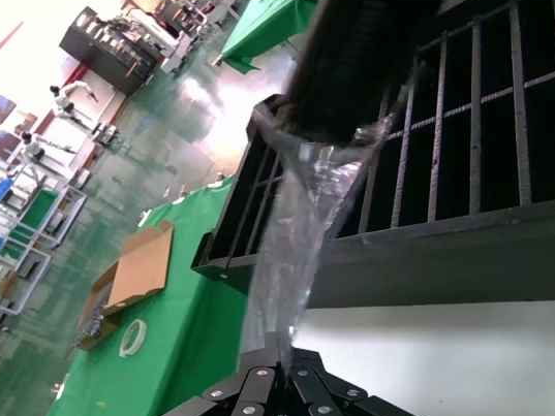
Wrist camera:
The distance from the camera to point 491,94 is 16.6 inches.
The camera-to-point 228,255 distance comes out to 23.3 inches.
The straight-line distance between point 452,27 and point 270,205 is 13.0 inches.
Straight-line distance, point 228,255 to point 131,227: 153.4 inches.
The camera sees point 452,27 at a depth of 19.1 inches.
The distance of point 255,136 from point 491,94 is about 14.7 inches.
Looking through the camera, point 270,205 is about 24.0 inches away.
